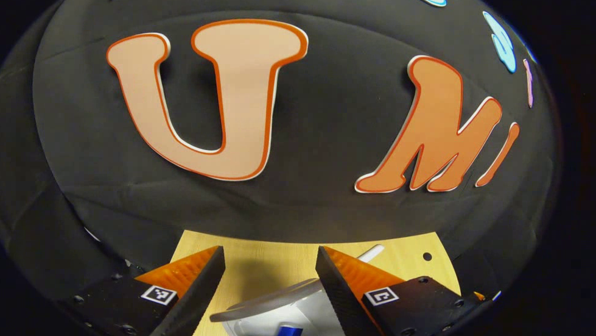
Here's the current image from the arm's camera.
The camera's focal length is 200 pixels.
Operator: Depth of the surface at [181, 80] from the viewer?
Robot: roughly 213 millimetres
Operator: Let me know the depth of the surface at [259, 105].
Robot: roughly 238 millimetres
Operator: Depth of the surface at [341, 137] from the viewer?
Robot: roughly 299 millimetres
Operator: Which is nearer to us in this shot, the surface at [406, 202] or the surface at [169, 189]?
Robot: the surface at [169, 189]
